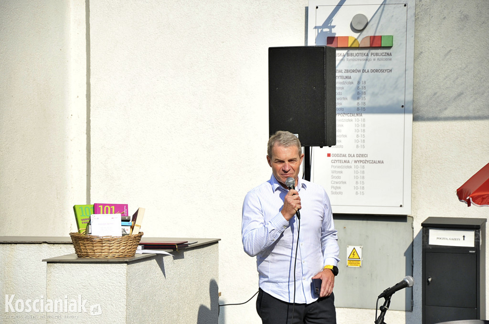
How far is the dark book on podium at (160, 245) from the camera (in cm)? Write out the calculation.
Edge pixels: (139, 245), (188, 245)
Physical size: about 30.1 cm
Size in pixels = 188 - 139 = 49 px
Focal length: about 1050 px
Depth = focal length * physical size / size in pixels = 1050 * 30.1 / 49 = 645.0 cm
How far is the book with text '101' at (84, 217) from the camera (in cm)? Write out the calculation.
Edge pixels: (83, 204), (83, 233)
Physical size: about 15.8 cm
Size in pixels = 233 - 204 = 29 px
Depth = focal length * physical size / size in pixels = 1050 * 15.8 / 29 = 572.1 cm
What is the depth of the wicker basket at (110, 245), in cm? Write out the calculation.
Edge pixels: (69, 234), (143, 234)
Physical size: about 37.7 cm
Size in pixels = 143 - 69 = 74 px
Depth = focal length * physical size / size in pixels = 1050 * 37.7 / 74 = 534.9 cm
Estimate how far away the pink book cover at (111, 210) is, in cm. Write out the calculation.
Edge pixels: (93, 209), (128, 210)
Physical size: about 19.3 cm
Size in pixels = sqrt((128 - 93)^2 + (210 - 209)^2) = 35 px
Depth = focal length * physical size / size in pixels = 1050 * 19.3 / 35 = 579.0 cm
